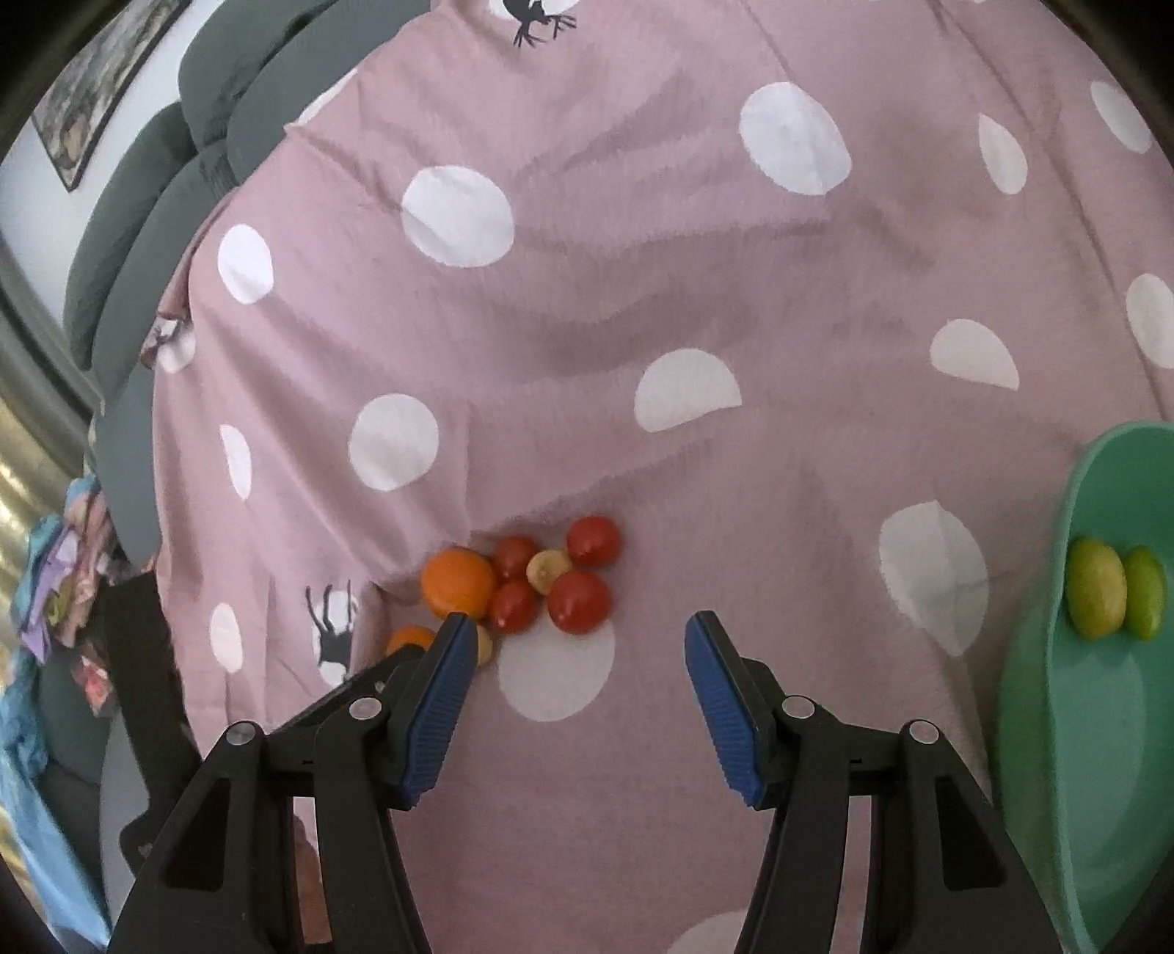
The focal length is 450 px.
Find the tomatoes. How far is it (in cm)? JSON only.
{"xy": [580, 602], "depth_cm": 20.9}
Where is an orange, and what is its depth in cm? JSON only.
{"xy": [459, 584], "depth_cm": 23.5}
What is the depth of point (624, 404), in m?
0.282
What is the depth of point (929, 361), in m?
0.218
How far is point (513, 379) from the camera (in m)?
0.286
